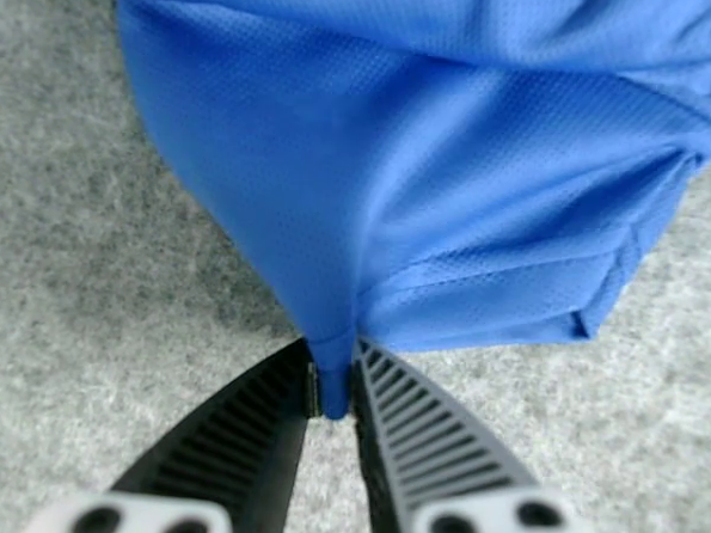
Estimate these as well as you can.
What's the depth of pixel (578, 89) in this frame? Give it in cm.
~11.5 centimeters
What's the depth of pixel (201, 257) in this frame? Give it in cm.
~12.3 centimeters
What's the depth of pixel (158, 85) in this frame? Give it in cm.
~11.4 centimeters
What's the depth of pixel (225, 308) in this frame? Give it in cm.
~12.6 centimeters
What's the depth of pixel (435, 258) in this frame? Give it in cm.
~12.3 centimeters
